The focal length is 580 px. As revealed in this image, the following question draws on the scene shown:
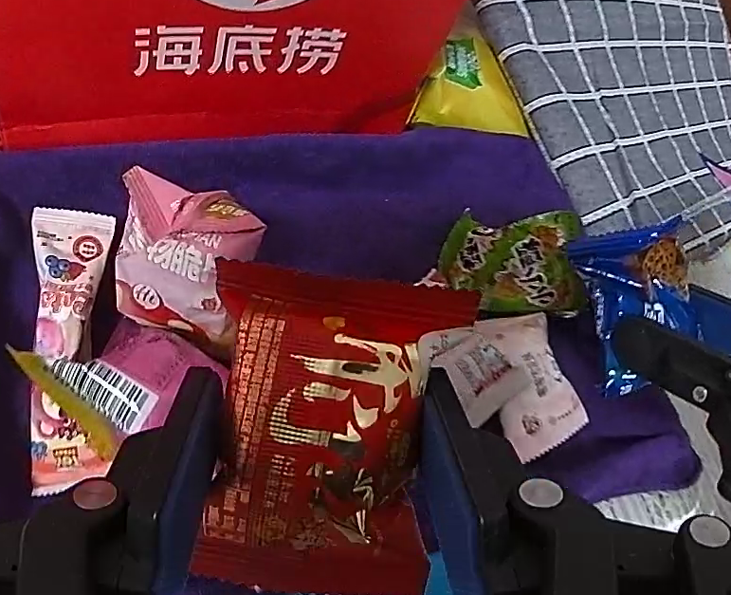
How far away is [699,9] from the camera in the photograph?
44.4 cm

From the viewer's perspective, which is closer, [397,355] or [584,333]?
[397,355]

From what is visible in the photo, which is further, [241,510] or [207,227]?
[207,227]

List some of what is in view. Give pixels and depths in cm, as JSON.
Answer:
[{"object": "purple towel", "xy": [325, 194], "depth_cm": 31.8}, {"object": "green packet", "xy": [509, 263], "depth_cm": 28.6}]

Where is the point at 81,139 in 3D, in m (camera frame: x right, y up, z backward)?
(-0.135, 0.073, -0.246)

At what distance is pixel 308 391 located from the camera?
0.108 metres

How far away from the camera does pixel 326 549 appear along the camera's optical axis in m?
0.105

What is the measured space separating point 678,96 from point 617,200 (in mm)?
184

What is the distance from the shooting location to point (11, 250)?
235mm

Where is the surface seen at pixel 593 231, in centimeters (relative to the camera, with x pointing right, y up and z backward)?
(14.1, 3.8, -33.7)

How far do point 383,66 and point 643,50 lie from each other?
0.908 feet

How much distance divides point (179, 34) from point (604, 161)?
0.889 ft

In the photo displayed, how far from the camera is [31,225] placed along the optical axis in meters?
0.241

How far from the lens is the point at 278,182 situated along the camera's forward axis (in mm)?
302

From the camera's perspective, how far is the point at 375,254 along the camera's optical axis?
1.026 feet

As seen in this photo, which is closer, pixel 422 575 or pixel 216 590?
pixel 422 575

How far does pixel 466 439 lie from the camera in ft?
0.302
